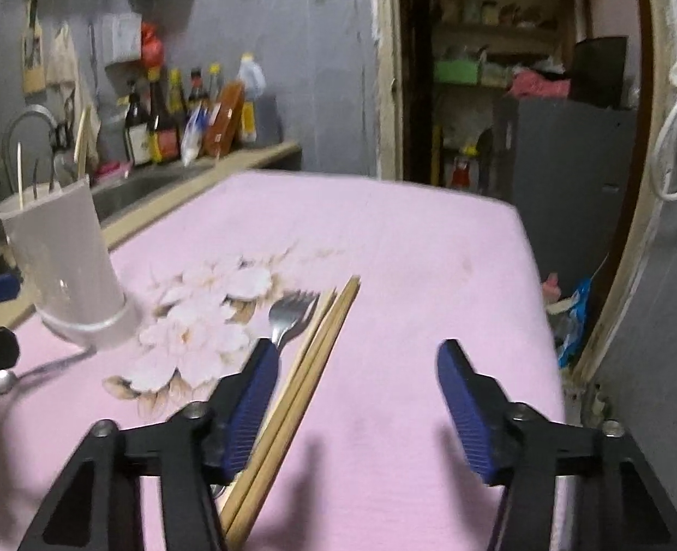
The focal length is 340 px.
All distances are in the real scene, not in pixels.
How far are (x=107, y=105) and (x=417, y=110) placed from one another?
3.240 feet

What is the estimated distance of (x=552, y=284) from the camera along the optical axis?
3.541 ft

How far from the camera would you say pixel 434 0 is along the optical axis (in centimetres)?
137.0

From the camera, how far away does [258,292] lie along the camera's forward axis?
0.277m

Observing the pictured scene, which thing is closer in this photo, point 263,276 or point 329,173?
point 263,276

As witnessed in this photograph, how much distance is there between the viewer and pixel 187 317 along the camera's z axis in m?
0.249

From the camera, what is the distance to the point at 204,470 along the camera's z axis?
0.064 m

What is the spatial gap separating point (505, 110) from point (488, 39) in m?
0.830

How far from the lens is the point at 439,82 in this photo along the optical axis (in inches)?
60.81

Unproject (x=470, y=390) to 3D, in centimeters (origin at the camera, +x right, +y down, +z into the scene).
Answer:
(3.6, 3.2, 8.4)

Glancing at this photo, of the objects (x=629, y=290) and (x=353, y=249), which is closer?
(x=353, y=249)

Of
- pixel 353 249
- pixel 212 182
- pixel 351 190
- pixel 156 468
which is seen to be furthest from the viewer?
pixel 212 182

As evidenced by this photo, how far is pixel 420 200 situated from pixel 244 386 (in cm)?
37.3

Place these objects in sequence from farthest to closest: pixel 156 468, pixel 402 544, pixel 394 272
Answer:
1. pixel 394 272
2. pixel 402 544
3. pixel 156 468

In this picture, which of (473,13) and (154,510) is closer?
(154,510)

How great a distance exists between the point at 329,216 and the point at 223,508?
12.72 inches

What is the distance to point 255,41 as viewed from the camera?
2.299 feet

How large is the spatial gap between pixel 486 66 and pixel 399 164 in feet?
4.150

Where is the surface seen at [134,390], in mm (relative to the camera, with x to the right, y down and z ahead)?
(-137, 78, 186)

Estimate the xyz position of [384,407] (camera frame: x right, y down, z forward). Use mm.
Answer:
(25, 73, 173)

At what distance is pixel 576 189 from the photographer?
0.906 m

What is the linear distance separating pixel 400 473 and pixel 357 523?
0.107ft

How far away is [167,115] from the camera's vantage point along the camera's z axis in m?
0.719
